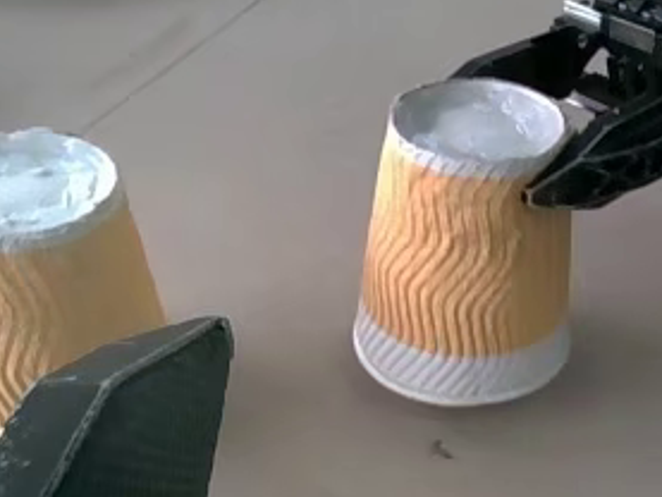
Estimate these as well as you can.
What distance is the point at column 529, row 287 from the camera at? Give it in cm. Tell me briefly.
Around 28.8 cm.
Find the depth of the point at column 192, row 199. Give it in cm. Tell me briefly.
Somewhere near 39.1 cm.
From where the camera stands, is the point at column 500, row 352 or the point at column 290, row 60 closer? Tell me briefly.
Closer: the point at column 500, row 352
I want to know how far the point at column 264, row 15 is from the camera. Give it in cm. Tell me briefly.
Estimated at 53.0 cm.
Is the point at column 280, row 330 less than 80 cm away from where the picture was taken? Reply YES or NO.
YES.
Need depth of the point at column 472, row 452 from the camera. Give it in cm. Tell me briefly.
About 28.6 cm from the camera.
